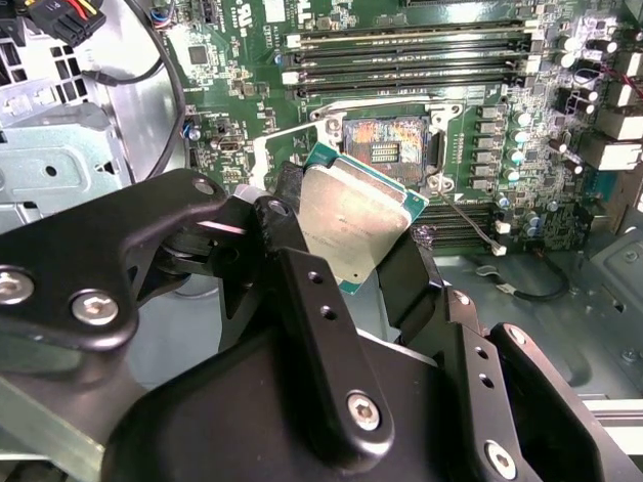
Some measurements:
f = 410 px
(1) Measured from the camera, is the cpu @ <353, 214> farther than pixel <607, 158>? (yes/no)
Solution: no
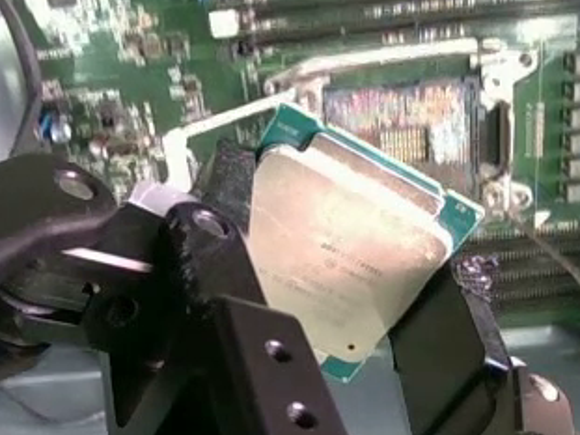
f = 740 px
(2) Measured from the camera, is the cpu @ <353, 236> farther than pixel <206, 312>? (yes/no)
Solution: yes
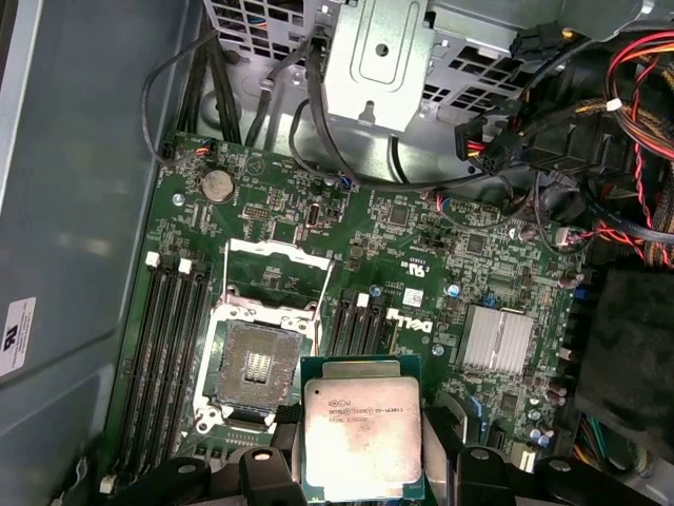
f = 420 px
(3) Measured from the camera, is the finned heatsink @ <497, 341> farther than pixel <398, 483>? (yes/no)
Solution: yes
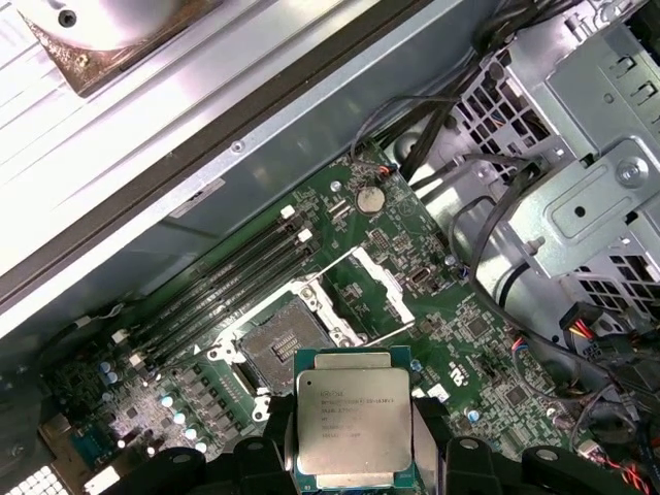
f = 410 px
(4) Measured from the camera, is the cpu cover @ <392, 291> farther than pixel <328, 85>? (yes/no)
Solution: yes
